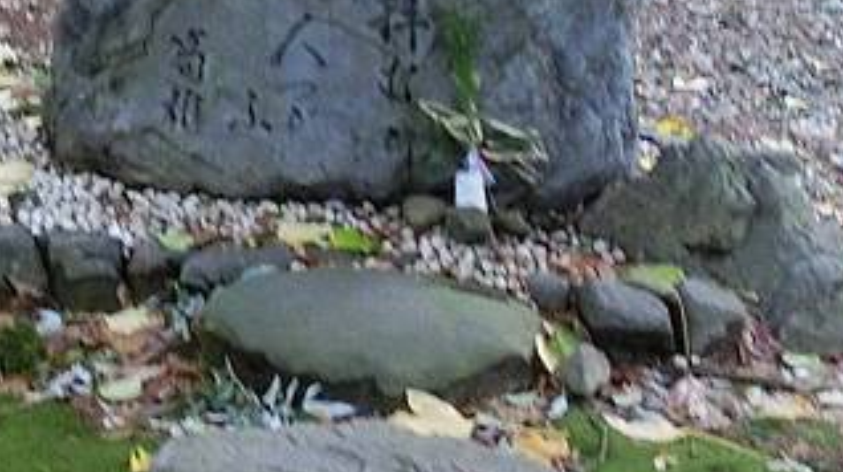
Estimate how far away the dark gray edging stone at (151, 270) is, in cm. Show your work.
Edges: (145, 239), (145, 299)
True size ≈ 16.8 cm
Size in the image = 299 - 239 = 60 px
Focal length ≈ 1520 px
Depth = focal length × true size / size in the image = 1520 × 16.8 / 60 = 425.6 cm
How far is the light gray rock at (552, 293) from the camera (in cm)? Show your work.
Edges: (526, 288), (572, 288)
True size ≈ 13.0 cm
Size in the image = 572 - 526 = 46 px
Depth = focal length × true size / size in the image = 1520 × 13.0 / 46 = 429.6 cm
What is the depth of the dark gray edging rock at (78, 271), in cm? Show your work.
Edges: (81, 232), (81, 311)
True size ≈ 22.0 cm
Size in the image = 311 - 232 = 79 px
Depth = focal length × true size / size in the image = 1520 × 22.0 / 79 = 423.3 cm
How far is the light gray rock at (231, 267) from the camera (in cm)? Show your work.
Edges: (179, 284), (284, 246)
True size ≈ 31.2 cm
Size in the image = √((284 - 179)² + (284 - 246)²) = 112 px
Depth = focal length × true size / size in the image = 1520 × 31.2 / 112 = 423.4 cm
